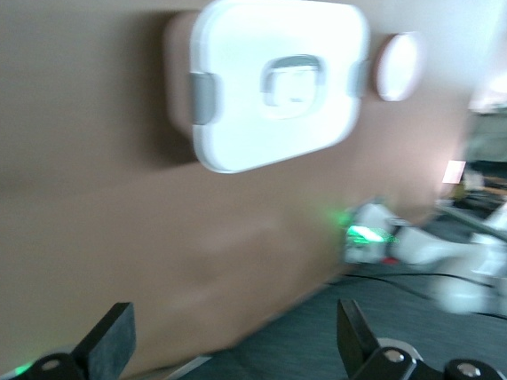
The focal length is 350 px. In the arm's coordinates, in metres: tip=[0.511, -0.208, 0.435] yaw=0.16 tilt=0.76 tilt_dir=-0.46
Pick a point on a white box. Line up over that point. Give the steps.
White box: at (274, 86)
Spot straight below the gripper: (56, 105)
Gap right in the picture ≈ 0.271 m
Gap up in the picture ≈ 0.008 m
Picture right, in the arm's axes = (cos(yaw), sin(yaw)) = (cos(0.16), sin(0.16)) = (0.987, 0.159)
Picture up, in the arm's axes = (-sin(yaw), cos(yaw)) = (-0.159, 0.987)
Move = gap right × picture right + gap up × picture up = 0.271 × (0.987, 0.159) + 0.008 × (-0.159, 0.987) = (0.266, 0.051) m
Target = tip + move = (0.511, -0.208) + (0.266, 0.051) = (0.777, -0.157) m
Distance to move = √(0.266² + 0.051²) = 0.271 m
Lined up before moving (within 0.02 m)? 0.271 ≥ 0.02, so no
